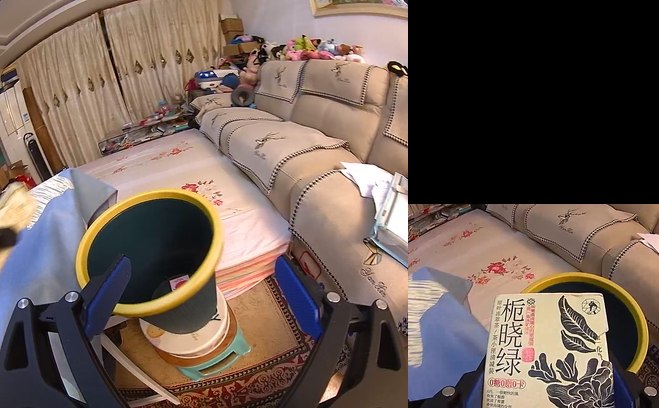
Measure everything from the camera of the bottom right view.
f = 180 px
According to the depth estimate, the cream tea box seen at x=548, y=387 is 3.3 inches from the camera.
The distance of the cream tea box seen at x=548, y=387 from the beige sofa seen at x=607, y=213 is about 44.7 inches.
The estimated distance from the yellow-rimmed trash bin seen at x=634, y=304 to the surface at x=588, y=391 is 10.0 inches.
